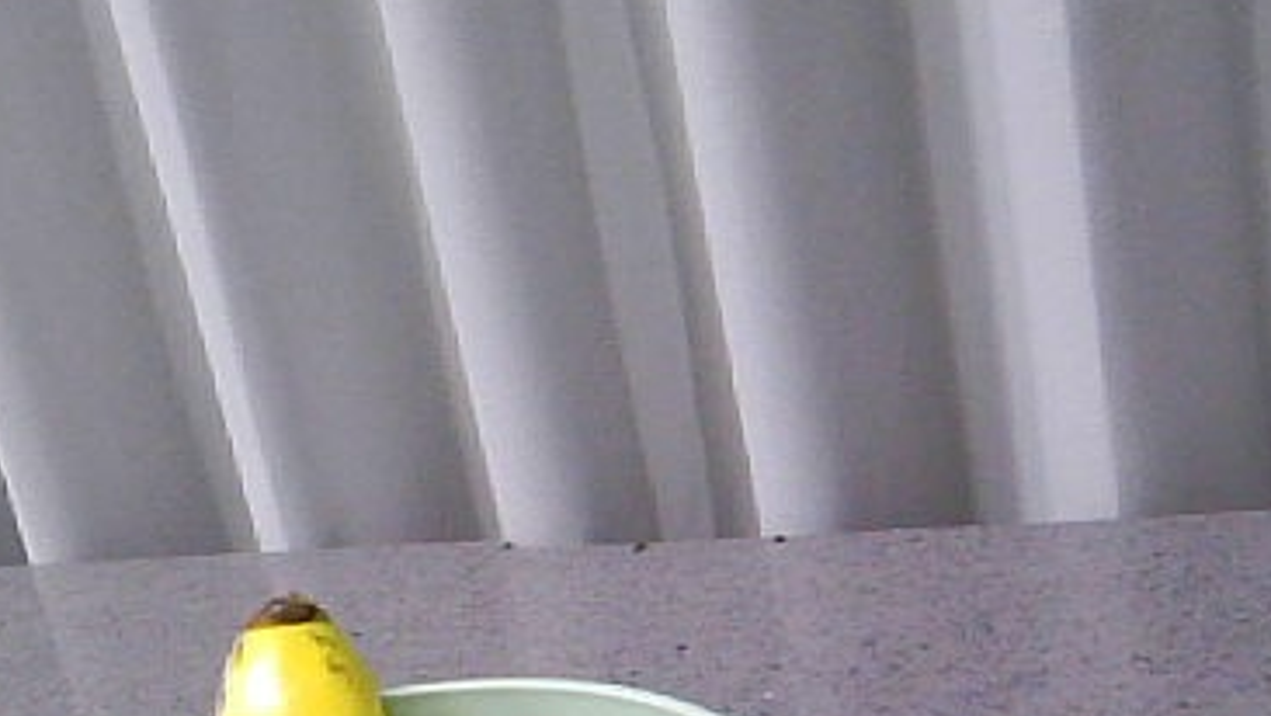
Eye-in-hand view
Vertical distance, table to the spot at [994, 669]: 0.0 cm
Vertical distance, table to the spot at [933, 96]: 17.1 cm
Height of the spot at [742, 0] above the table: 22.0 cm
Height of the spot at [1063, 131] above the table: 15.1 cm
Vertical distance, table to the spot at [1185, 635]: 0.0 cm
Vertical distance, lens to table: 24.0 cm
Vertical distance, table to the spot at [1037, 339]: 6.9 cm
